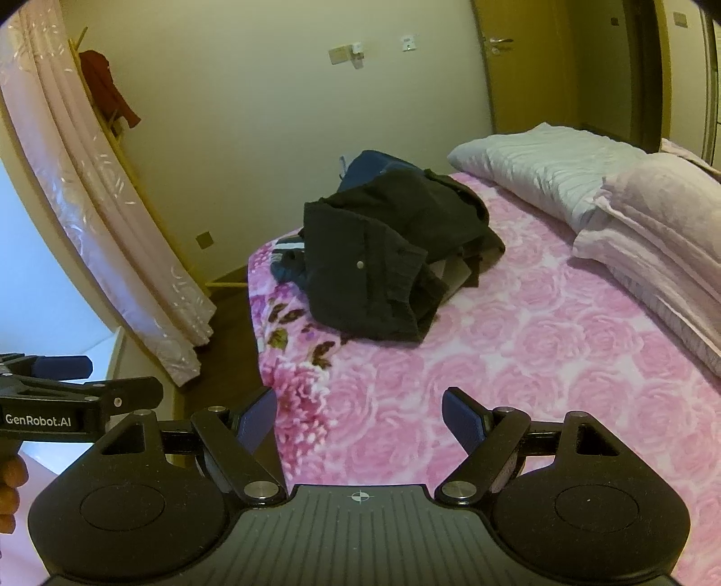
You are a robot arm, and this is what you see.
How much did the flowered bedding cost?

Can't tell from the photo.

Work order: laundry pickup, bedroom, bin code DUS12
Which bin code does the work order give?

The work order gives bin code DUS12.

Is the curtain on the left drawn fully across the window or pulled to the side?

Pulled to the side.

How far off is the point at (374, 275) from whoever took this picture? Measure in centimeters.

60.7 cm.

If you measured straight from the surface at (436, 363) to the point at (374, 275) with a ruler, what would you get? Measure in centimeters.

19.5 cm.

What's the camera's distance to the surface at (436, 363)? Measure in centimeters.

57.8 cm.

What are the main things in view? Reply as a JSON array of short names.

["bed with pink floral bedding", "pile of dark clothes", "pillows", "curtain", "door", "wall socket", "black gripper"]

